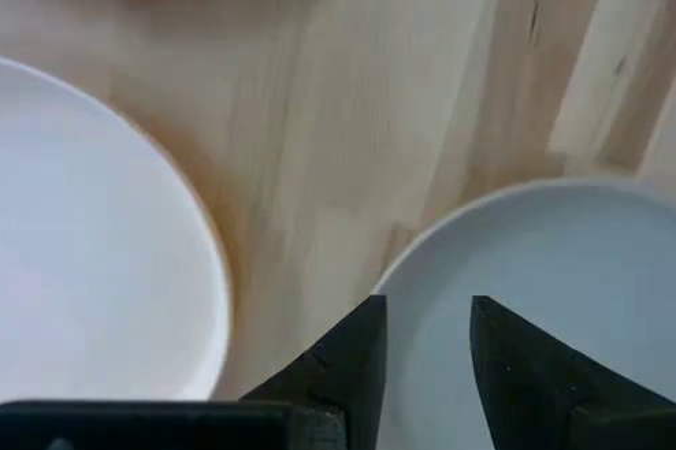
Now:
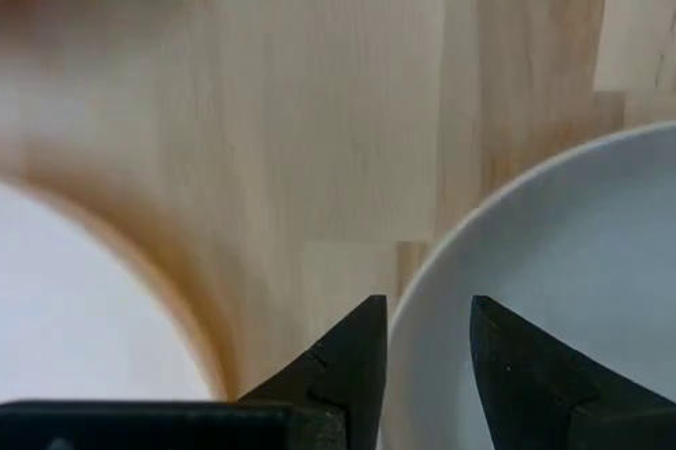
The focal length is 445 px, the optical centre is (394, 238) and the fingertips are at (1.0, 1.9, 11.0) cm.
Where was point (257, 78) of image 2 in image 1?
[324, 83]
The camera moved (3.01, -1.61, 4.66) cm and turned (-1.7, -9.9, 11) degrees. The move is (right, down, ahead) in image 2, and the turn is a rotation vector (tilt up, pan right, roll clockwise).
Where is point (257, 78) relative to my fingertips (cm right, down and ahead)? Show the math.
Same point in image 1: (324, 83)
Lens distortion: small
Corrected for the turn = (324, 83) rotated by (1.7, 9.9, -11) degrees = (371, 80)
Shift in x = 371 − 257 = 114 px
Pixels from centre = 371 − 394 = -23 px
Depth = (focal length × move right − pixels from centre × move ahead) ÷ shift = (445 × 3.01 − (-23) × 4.66) ÷ 114 = (1339.45 − (-107.18)) ÷ 114 = 1446.63 ÷ 114 = 12.7 cm
Right of the camera = (x − centre x) × depth ÷ focal length = (257 − 394) × 12.7 ÷ 445 = -3.9 cm
Down from the camera = (y − centre y) × depth ÷ focal length = (78 − 238) × 12.7 ÷ 445 = -4.6 cm
Offset = (right, down, depth) − fingertips = (-3.9, -4.6, 12.7) − (1.0, 1.9, 11.0) = (-4.9, -6.5, 1.7) cm
Between the fingers? no
